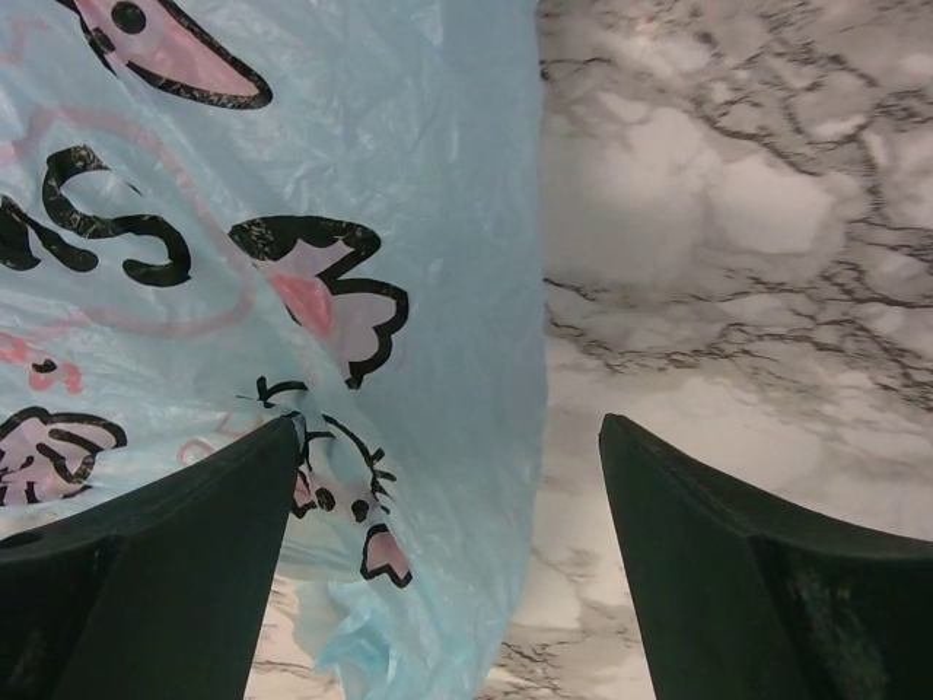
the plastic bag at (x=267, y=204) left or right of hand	left
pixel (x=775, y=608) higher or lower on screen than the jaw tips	lower
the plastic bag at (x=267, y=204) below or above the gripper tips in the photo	above
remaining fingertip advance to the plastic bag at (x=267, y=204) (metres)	0.047
